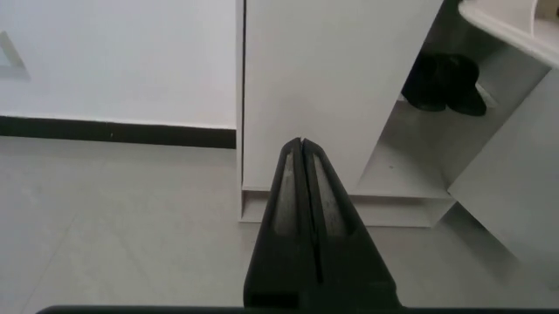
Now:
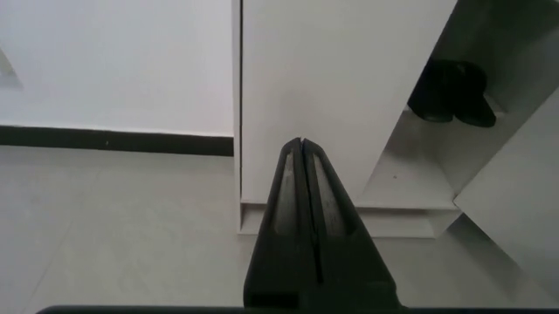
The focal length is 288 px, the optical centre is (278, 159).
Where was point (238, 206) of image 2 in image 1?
[240, 194]
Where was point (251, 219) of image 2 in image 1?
[252, 207]
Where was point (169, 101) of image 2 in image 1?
[172, 94]
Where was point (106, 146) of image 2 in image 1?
[110, 138]
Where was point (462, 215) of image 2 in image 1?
[456, 203]
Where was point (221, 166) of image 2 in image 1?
[224, 158]
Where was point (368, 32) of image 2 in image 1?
[363, 21]
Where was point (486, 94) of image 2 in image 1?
[477, 84]
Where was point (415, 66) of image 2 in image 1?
[408, 54]
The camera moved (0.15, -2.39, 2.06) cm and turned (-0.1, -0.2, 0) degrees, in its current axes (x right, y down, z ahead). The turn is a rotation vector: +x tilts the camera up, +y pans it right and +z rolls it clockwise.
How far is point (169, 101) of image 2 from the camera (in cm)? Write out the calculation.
Same point in image 1: (172, 94)
Lens distortion: small
Corrected for the turn = (172, 94) rotated by (0.1, 0.2, 0) degrees = (173, 94)
Shift in y = 94 − 101 = -7 px, too small to triangulate
Depth ≈ 69.7 cm
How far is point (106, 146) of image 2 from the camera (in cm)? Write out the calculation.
Same point in image 1: (110, 138)
Lens distortion: small
Corrected for the turn = (110, 138) rotated by (0.1, 0.2, 0) degrees = (111, 138)
Shift in y = 138 − 146 = -8 px, too small to triangulate
Depth ≈ 78.0 cm
